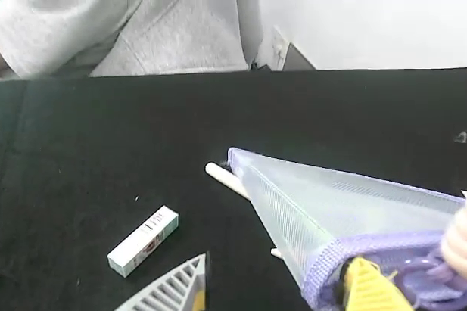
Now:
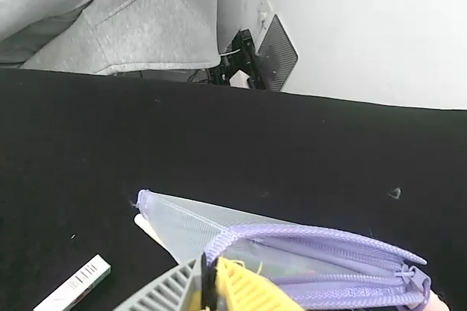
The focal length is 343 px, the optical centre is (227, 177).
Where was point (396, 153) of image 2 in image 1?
[450, 105]
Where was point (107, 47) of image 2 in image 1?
[144, 60]
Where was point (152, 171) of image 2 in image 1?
[204, 137]
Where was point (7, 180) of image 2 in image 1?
[70, 154]
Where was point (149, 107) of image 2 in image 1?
[192, 88]
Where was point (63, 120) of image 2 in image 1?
[114, 105]
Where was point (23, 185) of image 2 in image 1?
[84, 156]
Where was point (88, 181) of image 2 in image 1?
[145, 150]
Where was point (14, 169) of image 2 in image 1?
[74, 145]
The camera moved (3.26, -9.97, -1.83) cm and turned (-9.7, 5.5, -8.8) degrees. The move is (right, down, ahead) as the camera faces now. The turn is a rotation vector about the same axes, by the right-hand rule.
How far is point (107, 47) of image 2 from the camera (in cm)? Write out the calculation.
Same point in image 1: (144, 60)
Lens distortion: small
Corrected for the turn = (144, 60) rotated by (9.7, -5.5, 8.8) degrees = (126, -29)
Shift in y = -29 - 47 = -76 px
Pixels from centre = -29 - 177 = -206 px
Depth = (focal length * move down - pixels from centre * move ahead) / shift = (343 * (-9.97) - (-206) * (-1.83)) / (-76) = (-3419.71 - 376.98) / (-76) = -3796.69 / (-76) = 50.0 cm
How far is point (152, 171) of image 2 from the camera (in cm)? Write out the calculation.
Same point in image 1: (204, 137)
Lens distortion: small
Corrected for the turn = (204, 137) rotated by (9.7, -5.5, 8.8) degrees = (181, 70)
Shift in y = 70 - 171 = -101 px
Pixels from centre = 70 - 177 = -107 px
Depth = (focal length * move down - pixels from centre * move ahead) / shift = (343 * (-9.97) - (-107) * (-1.83)) / (-101) = (-3419.71 - 195.81) / (-101) = -3615.52 / (-101) = 35.8 cm
